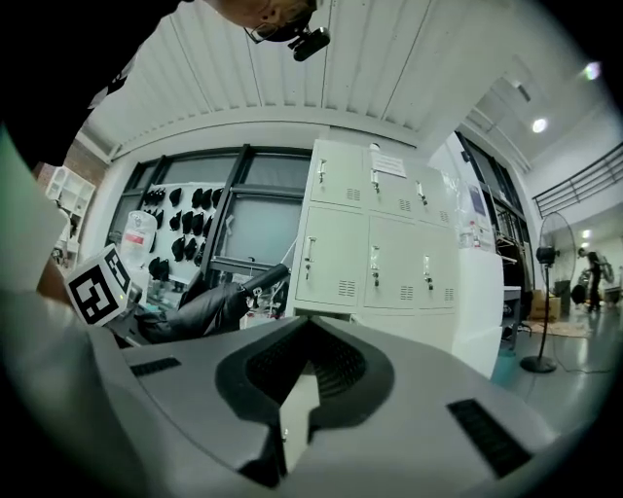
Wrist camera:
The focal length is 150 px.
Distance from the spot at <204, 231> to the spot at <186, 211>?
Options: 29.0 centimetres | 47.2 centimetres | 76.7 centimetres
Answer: 47.2 centimetres
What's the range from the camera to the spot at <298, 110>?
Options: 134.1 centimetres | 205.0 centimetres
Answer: 134.1 centimetres
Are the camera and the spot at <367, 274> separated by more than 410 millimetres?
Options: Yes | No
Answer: Yes
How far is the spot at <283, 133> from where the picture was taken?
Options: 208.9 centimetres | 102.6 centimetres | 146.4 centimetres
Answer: 146.4 centimetres
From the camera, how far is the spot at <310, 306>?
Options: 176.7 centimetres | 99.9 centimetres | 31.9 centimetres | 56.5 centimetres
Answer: 56.5 centimetres
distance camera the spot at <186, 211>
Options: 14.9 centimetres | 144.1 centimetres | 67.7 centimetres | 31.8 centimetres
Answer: 144.1 centimetres
